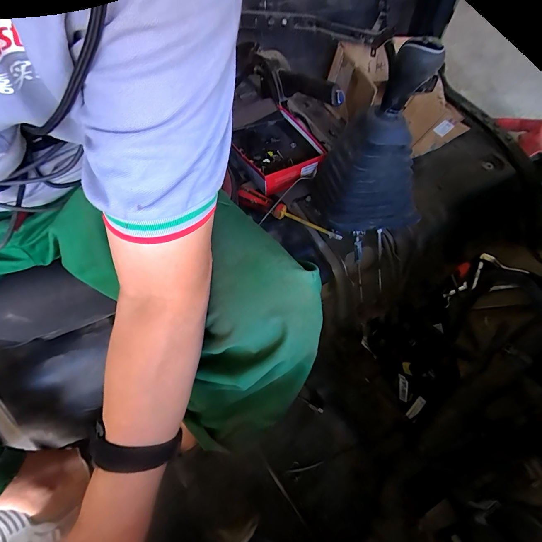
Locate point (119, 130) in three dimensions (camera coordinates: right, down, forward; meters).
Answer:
(-0.084, -0.078, 0.163)

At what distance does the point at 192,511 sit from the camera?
1.606 feet

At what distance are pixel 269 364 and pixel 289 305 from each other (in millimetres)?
53

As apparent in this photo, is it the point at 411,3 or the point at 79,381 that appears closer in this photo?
the point at 79,381

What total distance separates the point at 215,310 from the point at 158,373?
0.067m

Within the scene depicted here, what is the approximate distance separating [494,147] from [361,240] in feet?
2.265

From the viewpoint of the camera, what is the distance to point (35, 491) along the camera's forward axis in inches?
17.29

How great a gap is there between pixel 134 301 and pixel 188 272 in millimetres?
51

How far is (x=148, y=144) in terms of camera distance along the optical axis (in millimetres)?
167

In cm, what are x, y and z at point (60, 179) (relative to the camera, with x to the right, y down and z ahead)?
(-24.5, -10.7, 33.9)

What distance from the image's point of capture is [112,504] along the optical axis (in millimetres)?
243

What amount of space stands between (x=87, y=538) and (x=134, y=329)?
0.576 feet

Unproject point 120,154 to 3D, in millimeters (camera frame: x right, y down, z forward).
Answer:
(-86, -67, 167)

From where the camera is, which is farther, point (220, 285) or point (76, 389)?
point (76, 389)

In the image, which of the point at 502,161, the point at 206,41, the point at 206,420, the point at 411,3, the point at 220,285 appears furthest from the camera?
the point at 411,3

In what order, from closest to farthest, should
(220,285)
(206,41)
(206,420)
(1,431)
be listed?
(206,41) → (220,285) → (206,420) → (1,431)

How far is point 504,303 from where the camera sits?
73.5cm

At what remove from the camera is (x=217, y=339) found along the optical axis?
0.856 feet

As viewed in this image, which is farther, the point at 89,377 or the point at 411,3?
the point at 411,3

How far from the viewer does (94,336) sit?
51.4 cm

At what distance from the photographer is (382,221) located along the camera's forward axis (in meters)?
0.471

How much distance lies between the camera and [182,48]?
0.478 feet

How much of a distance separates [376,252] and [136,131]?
463 millimetres
